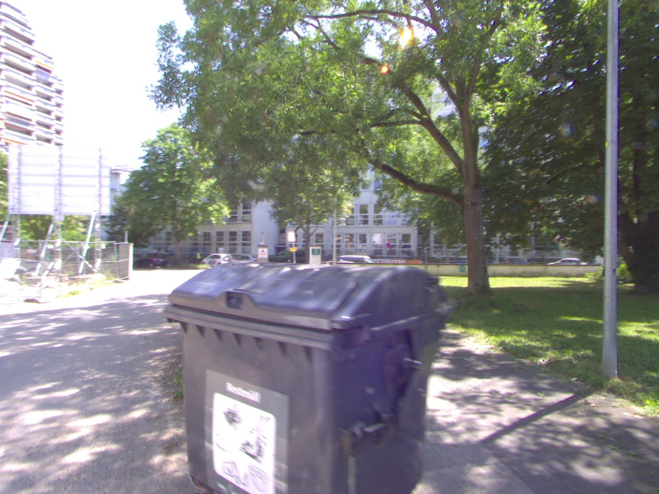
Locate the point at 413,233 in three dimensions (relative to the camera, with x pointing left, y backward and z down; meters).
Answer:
(-10.40, -53.92, -1.64)

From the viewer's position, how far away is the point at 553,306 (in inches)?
417

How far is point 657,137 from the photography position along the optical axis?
12633 millimetres

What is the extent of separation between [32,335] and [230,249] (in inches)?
1759

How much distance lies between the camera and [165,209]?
44.4 metres

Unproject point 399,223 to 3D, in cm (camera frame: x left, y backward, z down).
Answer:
(-879, -5447, -281)

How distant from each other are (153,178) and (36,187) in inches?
689

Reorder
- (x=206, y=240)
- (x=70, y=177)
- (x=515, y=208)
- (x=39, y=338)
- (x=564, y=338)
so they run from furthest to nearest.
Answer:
(x=206, y=240)
(x=70, y=177)
(x=515, y=208)
(x=39, y=338)
(x=564, y=338)

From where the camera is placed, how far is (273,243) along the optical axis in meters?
56.2

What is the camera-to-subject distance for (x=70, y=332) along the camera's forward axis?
7912 millimetres

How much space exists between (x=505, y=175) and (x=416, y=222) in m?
41.2

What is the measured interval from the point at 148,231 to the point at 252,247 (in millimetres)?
12100

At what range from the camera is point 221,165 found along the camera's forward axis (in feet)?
36.0

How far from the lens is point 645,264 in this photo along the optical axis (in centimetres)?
1461

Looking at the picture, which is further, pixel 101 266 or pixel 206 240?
pixel 206 240

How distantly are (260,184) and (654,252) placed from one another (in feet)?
42.8

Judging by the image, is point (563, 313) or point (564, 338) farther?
point (563, 313)

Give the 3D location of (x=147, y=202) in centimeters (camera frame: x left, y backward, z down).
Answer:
(1712, -3844, -401)

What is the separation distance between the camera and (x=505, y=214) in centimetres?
1457

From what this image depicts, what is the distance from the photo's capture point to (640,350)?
5.97 meters

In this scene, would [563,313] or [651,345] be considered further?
[563,313]

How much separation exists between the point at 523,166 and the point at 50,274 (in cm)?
2225

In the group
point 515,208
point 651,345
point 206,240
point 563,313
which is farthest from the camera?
point 206,240
